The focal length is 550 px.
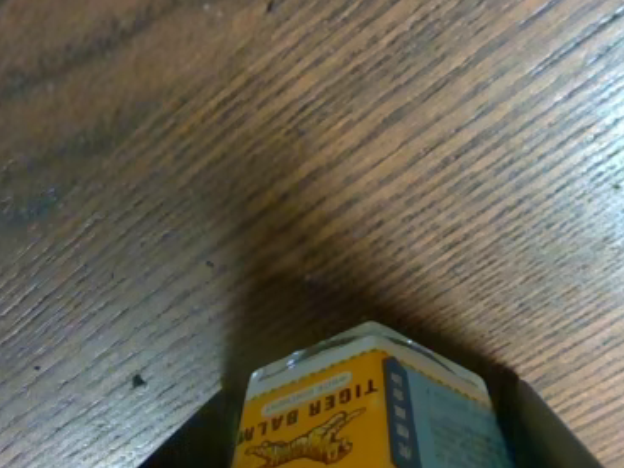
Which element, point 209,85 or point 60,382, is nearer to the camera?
point 209,85

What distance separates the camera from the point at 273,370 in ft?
0.290

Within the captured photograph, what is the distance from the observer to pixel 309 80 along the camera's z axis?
0.072 meters

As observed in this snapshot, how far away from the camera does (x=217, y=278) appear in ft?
0.284

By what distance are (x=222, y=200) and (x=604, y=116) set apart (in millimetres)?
55

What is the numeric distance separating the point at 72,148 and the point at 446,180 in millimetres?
53

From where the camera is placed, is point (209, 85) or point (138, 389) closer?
point (209, 85)

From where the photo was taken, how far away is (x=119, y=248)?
0.279 feet

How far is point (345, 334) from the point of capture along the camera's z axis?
8.7 centimetres

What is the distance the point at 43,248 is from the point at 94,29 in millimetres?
34

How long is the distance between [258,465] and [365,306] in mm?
29

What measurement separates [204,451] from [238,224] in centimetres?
3.1

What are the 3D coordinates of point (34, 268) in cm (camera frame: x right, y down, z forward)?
(-4.2, 0.5, 8.7)

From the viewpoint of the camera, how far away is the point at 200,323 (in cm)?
9.0

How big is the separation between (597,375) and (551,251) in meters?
0.027

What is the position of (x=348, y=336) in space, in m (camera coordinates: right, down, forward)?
(0.006, 0.016, 0.086)

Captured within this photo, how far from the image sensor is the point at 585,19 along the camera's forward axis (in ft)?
0.221

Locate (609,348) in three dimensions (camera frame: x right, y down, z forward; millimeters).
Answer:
(50, 19, 89)

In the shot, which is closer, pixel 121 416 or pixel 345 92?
pixel 345 92

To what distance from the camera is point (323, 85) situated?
0.073 m

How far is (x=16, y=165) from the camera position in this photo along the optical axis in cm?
8.0
